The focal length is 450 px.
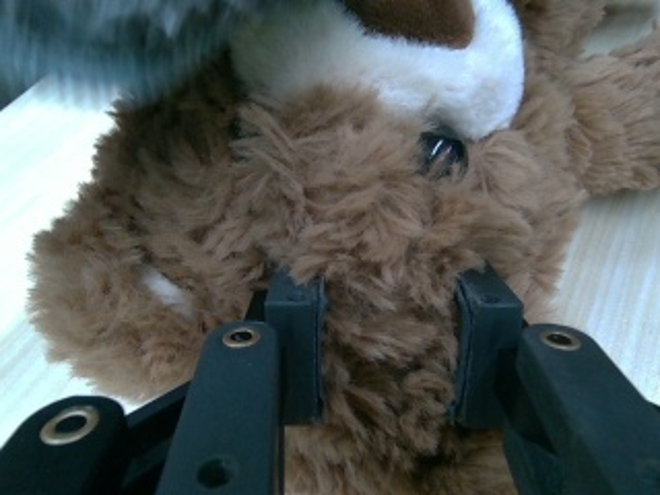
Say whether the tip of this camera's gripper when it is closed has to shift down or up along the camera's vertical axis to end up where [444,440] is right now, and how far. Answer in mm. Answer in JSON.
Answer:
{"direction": "down", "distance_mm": 31}

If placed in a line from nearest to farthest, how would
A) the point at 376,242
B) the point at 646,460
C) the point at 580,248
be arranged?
the point at 646,460 < the point at 376,242 < the point at 580,248

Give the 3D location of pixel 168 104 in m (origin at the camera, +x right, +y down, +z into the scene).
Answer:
(-0.035, -0.031, 0.099)

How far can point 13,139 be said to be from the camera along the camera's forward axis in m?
0.306

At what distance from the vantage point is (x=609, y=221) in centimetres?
17.4

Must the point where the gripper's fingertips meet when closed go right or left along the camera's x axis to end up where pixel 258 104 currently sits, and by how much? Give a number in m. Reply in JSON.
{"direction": "left", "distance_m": 0.026}

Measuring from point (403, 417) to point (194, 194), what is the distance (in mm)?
62

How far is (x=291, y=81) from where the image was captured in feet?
0.299

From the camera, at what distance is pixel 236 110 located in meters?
0.095

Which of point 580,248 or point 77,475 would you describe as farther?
point 580,248

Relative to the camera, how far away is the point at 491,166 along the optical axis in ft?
0.301

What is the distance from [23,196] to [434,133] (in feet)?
0.873

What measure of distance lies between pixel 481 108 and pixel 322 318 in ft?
0.174

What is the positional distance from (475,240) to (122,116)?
81mm

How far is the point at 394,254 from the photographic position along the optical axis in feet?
0.280

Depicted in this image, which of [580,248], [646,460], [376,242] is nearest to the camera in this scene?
[646,460]

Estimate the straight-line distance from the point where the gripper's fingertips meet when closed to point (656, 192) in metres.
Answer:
0.139

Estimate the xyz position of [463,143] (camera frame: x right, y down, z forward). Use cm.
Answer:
(2.8, -2.2, 9.3)

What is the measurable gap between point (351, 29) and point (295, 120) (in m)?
0.031

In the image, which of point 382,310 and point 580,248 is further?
point 580,248

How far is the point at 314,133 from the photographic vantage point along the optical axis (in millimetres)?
90

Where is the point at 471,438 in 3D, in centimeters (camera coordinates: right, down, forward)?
(2.8, 3.8, 8.8)

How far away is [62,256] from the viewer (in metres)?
0.096

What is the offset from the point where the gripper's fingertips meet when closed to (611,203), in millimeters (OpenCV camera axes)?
(102, -26, 65)

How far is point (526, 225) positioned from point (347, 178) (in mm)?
38

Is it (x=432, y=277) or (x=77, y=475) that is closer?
(x=77, y=475)

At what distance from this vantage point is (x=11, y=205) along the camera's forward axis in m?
0.264
